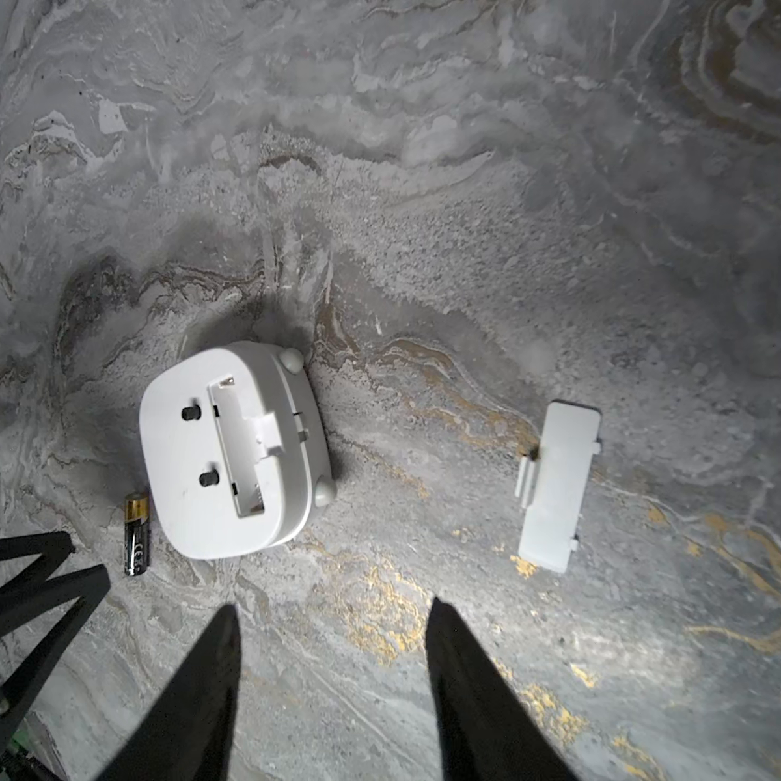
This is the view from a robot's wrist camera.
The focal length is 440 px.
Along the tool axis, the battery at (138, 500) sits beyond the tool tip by 16.3 centimetres.
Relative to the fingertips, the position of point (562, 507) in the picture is higher.
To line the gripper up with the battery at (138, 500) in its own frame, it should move 13.5 centimetres to the left and 10.7 centimetres down.
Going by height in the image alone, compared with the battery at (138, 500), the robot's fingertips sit lower.
